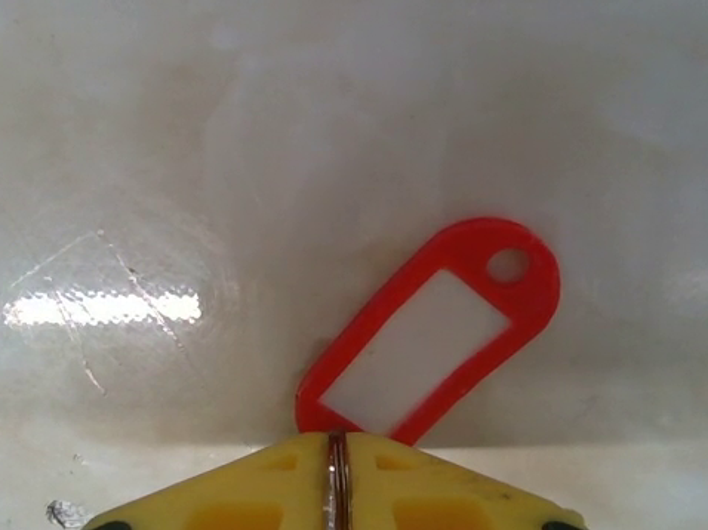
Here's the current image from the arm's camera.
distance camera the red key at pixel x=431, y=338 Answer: 3.6 in
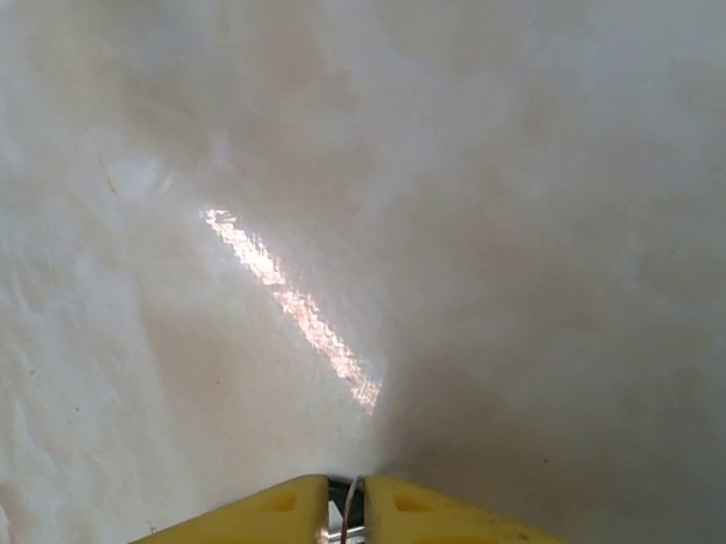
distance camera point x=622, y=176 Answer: 3.3 in
